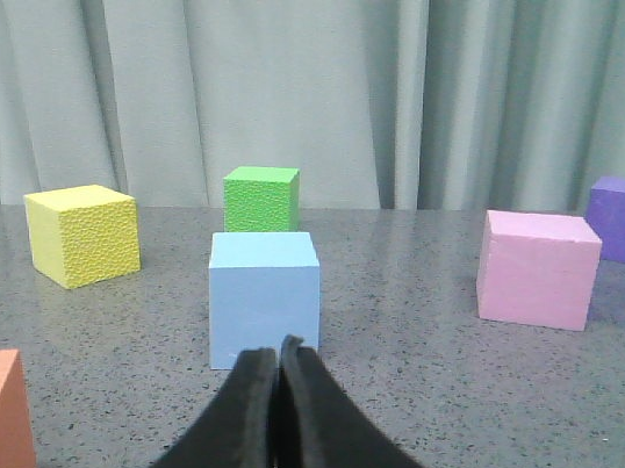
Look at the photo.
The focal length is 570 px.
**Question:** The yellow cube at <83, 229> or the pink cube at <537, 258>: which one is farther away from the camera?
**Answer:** The yellow cube

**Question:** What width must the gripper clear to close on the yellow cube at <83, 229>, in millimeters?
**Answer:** 83 mm

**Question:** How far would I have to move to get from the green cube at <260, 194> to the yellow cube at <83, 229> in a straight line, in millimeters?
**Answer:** 159 mm

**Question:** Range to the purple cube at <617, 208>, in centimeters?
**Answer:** 47.6 cm

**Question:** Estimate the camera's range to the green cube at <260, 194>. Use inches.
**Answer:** 19.8 in

